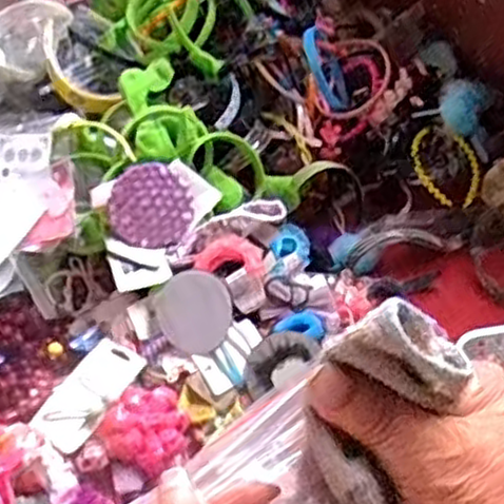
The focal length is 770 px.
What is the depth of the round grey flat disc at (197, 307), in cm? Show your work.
Edge pixels: (192, 269), (192, 355)
True span ≈ 9.8 cm
Span in pixels = 355 - 269 = 86 px
Depth = focal length × true span / span in pixels = 770 × 9.8 / 86 = 87.7 cm
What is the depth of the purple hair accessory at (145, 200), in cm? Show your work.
Edge pixels: (106, 209), (194, 209)
True span ≈ 10.2 cm
Span in pixels = 194 - 106 = 88 px
Depth = focal length × true span / span in pixels = 770 × 10.2 / 88 = 89.2 cm
